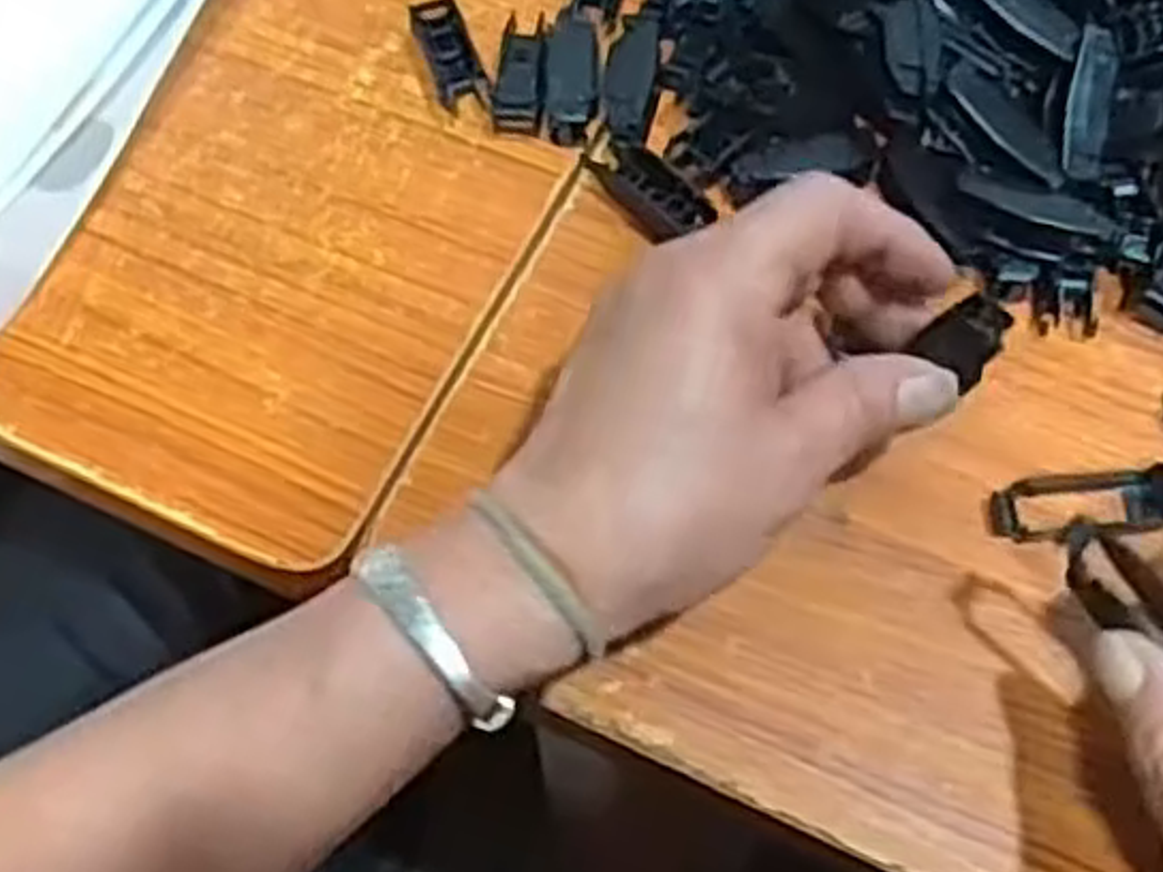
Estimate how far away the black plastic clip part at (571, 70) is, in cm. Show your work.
Opposite edges: (572, 9), (569, 146)
Real span ~ 4.7 cm
Span in the image = sqrt((572 - 569)**2 + (146 - 9)**2) = 137 px
Focal length ~ 1340 px
Distance = focal length * real span / span in the image = 1340 * 4.7 / 137 = 46.0 cm
